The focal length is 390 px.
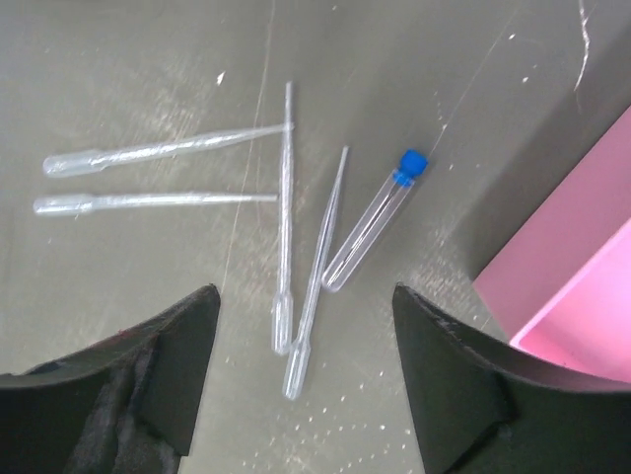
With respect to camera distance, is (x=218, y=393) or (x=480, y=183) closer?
(x=480, y=183)

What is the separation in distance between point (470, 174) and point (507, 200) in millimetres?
24

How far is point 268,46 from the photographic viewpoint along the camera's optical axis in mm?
201

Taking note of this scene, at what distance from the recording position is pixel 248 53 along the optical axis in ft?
0.667

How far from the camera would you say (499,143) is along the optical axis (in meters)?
0.194

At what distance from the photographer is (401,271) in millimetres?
217

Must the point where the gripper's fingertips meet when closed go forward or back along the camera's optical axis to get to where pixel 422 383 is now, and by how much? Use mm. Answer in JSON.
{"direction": "back", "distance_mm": 42}

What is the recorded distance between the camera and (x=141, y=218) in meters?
0.236

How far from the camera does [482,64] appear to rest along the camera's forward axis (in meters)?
0.187

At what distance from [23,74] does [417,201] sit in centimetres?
24.2

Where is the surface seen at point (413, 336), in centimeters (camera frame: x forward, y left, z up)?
(11.6, -2.9, -2.9)

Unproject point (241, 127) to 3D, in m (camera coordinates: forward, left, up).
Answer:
(0.213, 0.041, 0.062)

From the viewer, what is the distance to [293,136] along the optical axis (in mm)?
210

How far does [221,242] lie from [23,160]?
0.452ft

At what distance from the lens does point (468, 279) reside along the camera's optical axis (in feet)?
0.698

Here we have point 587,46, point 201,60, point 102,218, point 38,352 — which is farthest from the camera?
point 38,352

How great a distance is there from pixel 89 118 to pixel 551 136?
0.834ft

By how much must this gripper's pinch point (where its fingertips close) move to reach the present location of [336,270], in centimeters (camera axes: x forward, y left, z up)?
(7.4, -1.6, 0.3)

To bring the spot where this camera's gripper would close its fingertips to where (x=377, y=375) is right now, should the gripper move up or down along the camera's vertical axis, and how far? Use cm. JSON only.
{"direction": "down", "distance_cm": 6.2}

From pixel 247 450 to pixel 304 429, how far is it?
0.151 feet

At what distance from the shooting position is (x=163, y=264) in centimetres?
24.1

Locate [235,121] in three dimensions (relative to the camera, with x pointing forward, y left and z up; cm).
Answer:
(21.3, 4.4, 6.5)

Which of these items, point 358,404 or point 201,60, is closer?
point 201,60

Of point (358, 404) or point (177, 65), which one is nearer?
point (177, 65)

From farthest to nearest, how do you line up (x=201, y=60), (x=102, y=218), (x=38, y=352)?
1. (x=38, y=352)
2. (x=102, y=218)
3. (x=201, y=60)

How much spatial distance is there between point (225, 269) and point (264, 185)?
2.26 inches

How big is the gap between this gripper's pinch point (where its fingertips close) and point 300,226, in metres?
0.077
